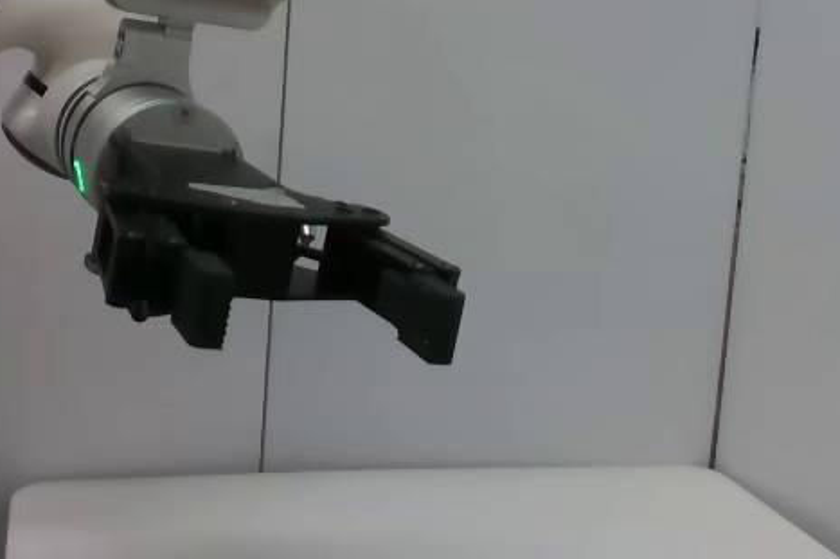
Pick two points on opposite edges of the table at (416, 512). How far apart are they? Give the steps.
Physical size ≈ 65.4 cm
Endpoints: (9, 512), (776, 512)
Size in the image = 776 - 9 = 767 px
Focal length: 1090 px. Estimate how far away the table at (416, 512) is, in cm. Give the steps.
Depth = focal length × physical size / size in the image = 1090 × 65.4 / 767 = 92.9 cm
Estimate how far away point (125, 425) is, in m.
0.944
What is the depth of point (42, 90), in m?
0.560
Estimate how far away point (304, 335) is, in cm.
97.3
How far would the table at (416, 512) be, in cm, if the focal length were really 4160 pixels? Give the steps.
Depth = focal length × physical size / size in the image = 4160 × 65.4 / 767 = 354.7 cm
